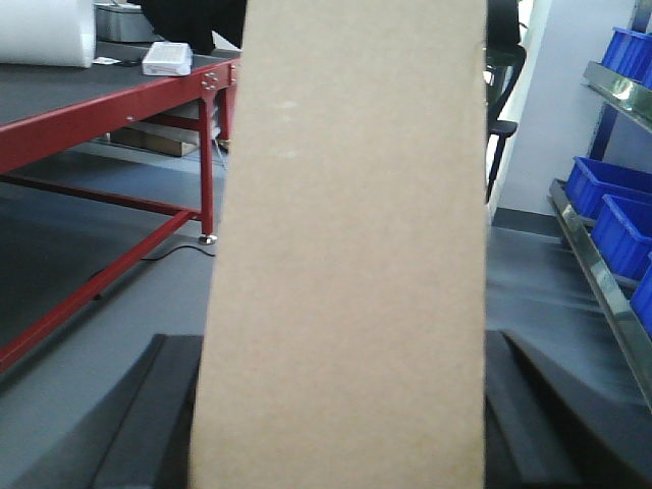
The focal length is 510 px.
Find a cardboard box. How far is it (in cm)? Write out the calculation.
Position in the image: (347, 254)
Edge pixels: (219, 243), (485, 245)
Apparent span = sqrt((485 - 219)^2 + (245 - 243)^2) = 266 px
True span ≈ 4.3 cm
Distance = focal length * true span / apparent span = 510 * 4.3 / 266 = 8.2 cm
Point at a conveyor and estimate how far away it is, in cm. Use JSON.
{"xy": [70, 86], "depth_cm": 152.7}
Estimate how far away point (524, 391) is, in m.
0.086
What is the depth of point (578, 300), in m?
2.099
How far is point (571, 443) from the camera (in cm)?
7.5
